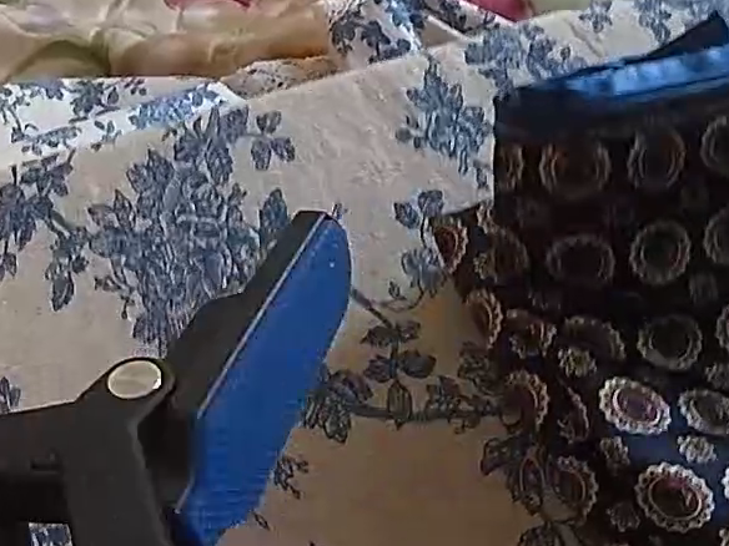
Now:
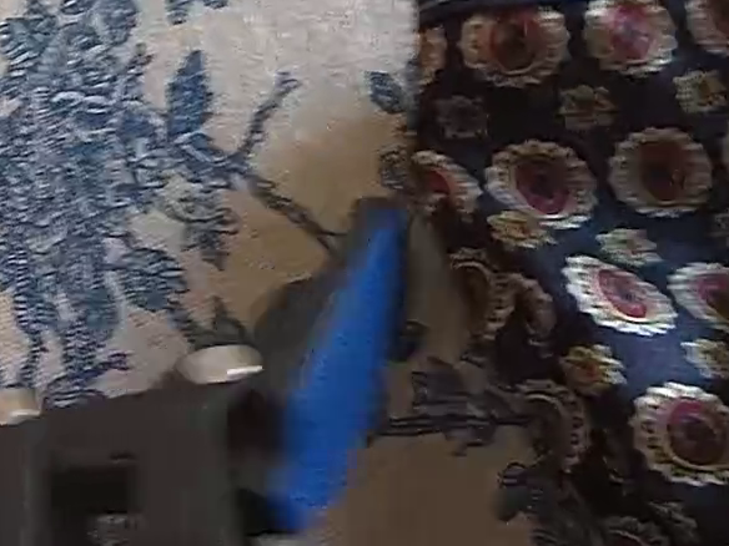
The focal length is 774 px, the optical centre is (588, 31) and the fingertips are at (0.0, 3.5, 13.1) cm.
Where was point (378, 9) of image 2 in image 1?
[399, 161]
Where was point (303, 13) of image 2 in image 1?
[348, 164]
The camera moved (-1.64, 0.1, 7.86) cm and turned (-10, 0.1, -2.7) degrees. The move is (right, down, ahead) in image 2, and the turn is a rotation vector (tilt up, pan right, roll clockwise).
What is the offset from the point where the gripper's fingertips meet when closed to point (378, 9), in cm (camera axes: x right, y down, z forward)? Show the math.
In image 1: (399, 161)
Lens distortion: too large to triangulate
Estimated depth ≈ 15.7 cm
Right of the camera ≈ -4.4 cm
Down from the camera ≈ -0.5 cm
Offset = (right, down, depth) − fingertips = (-4.4, -0.5, 15.7) − (0.0, 3.5, 13.1) = (-4.4, -4.0, 2.6) cm
Would the fingertips close on that exact spot? no
